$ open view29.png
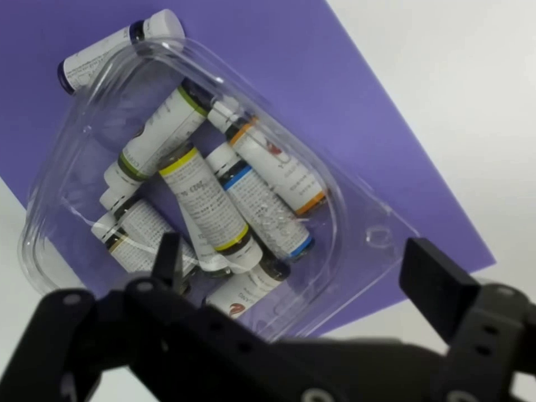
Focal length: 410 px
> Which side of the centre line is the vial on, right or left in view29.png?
left
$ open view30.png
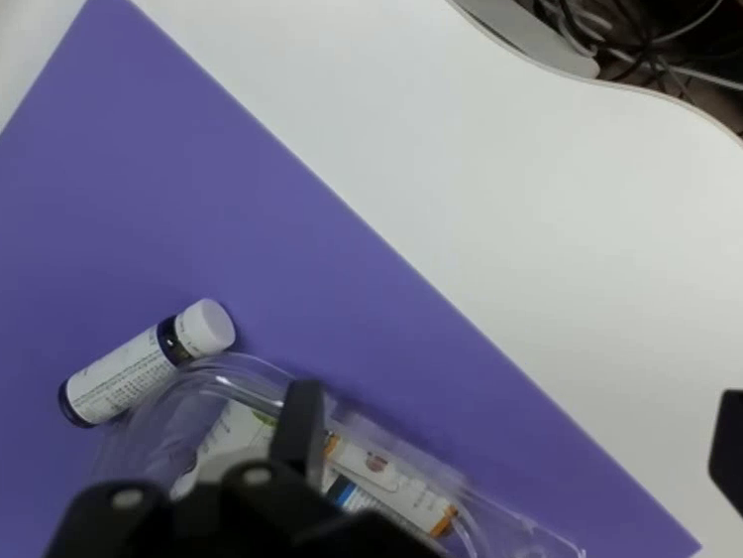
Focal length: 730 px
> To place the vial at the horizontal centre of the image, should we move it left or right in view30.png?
right
